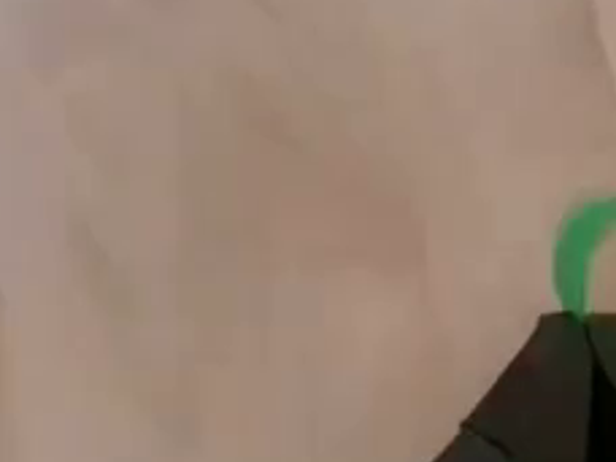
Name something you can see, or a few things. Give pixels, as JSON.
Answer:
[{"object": "green rubber band", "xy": [611, 249]}]

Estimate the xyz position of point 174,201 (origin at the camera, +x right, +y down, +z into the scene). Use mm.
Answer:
(-26, -6, 191)

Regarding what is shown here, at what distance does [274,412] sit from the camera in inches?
7.08

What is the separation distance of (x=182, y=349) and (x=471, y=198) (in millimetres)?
66

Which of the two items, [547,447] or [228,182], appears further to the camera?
[228,182]

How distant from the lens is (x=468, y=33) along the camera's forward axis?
0.577ft

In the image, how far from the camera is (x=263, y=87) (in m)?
0.19

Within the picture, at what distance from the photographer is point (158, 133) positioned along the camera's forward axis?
0.19m

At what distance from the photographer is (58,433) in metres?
0.19

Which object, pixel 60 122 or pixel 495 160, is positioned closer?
pixel 495 160

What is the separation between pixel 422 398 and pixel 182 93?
8.1 centimetres

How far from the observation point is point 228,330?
18.5 centimetres

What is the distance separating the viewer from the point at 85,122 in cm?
19.9

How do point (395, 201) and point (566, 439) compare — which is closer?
point (566, 439)

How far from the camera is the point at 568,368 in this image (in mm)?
85

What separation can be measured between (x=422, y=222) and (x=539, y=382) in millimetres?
94

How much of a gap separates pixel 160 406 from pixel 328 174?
0.189 ft

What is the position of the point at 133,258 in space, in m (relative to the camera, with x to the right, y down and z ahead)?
(-0.034, 0.005, 0.192)
